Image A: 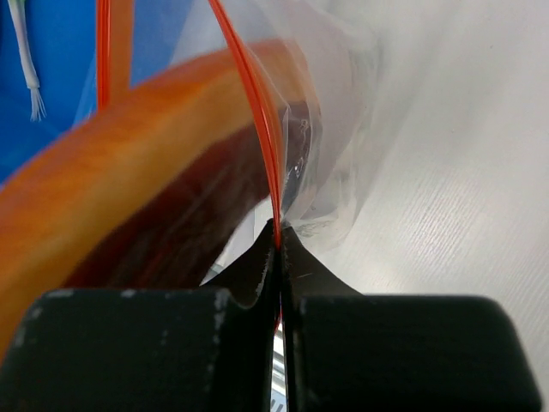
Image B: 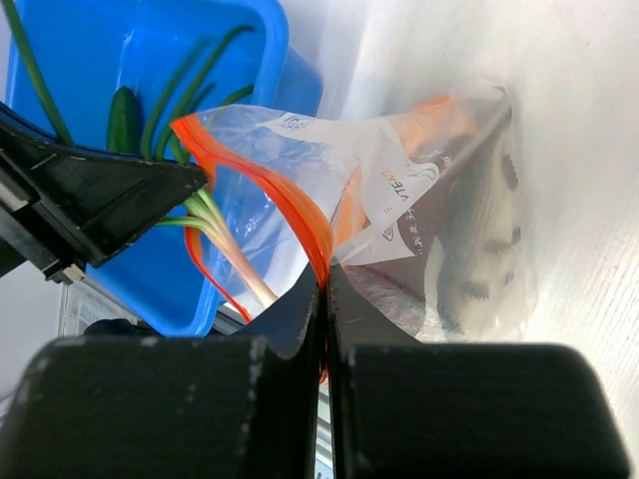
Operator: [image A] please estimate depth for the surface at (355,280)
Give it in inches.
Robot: Looks like 14.9 inches.
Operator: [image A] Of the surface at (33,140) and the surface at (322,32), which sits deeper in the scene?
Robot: The surface at (33,140) sits farther back.
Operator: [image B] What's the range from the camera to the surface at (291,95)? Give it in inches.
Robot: The surface at (291,95) sits about 14.0 inches away.
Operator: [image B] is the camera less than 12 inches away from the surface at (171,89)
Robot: no
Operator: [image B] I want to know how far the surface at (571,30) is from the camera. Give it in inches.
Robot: Close to 12.3 inches.
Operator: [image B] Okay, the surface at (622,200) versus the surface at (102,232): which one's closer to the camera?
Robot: The surface at (102,232), I think.
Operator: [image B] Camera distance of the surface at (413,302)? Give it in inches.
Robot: The surface at (413,302) sits about 14.6 inches away.
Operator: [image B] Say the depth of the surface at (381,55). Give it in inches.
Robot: I'd estimate 15.3 inches.
